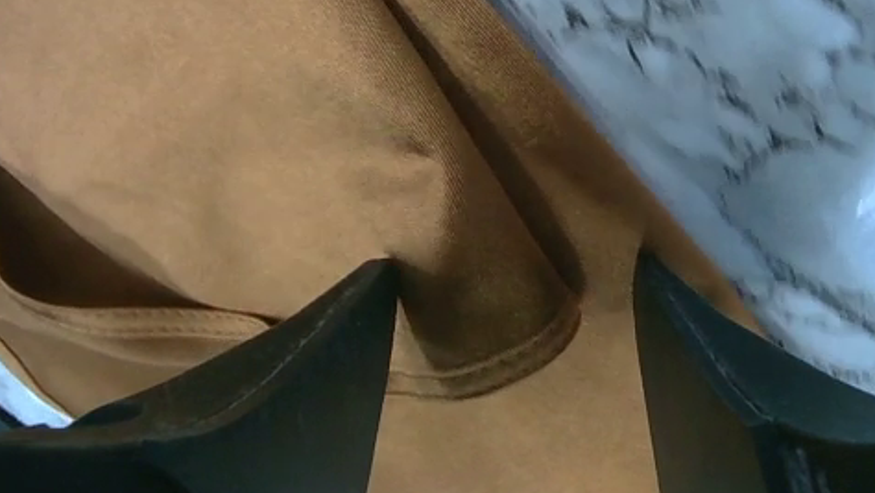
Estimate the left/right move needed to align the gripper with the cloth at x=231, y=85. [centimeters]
6 centimetres to the left
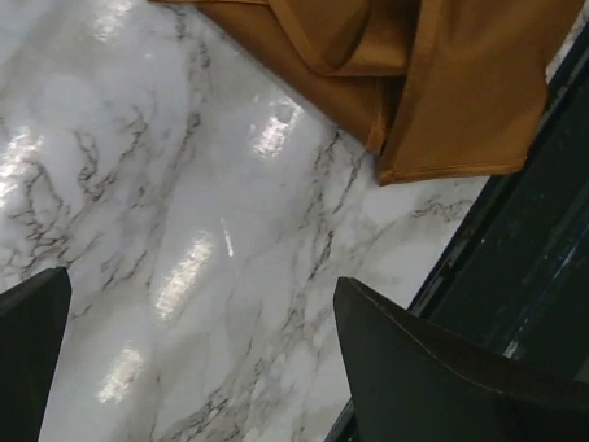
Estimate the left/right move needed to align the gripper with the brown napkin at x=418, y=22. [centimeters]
10 centimetres to the right
